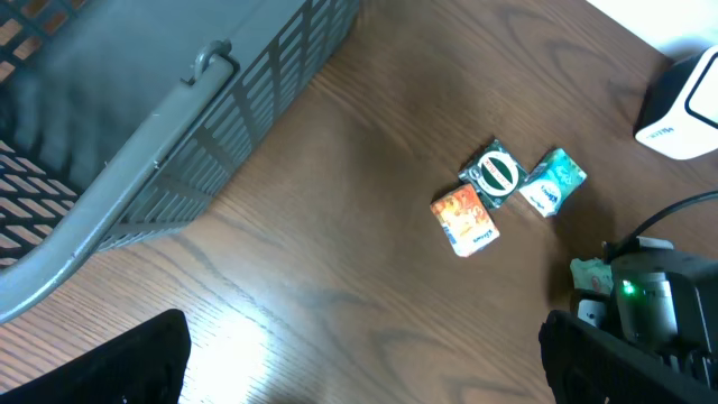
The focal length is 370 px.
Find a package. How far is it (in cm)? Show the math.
Position in the image: (460, 211)
Edges: (449, 193), (481, 248)
Apparent size = sqrt((481 - 449)**2 + (248 - 193)**2) = 64 px
Physical size ~ 7.6 cm
Distance = focal length * physical size / apparent size = 370 * 7.6 / 64 = 43.9 cm
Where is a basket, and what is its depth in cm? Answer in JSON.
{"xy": [75, 213], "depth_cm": 16.4}
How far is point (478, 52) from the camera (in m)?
0.494
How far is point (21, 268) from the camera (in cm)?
15.5
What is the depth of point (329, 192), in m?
0.439
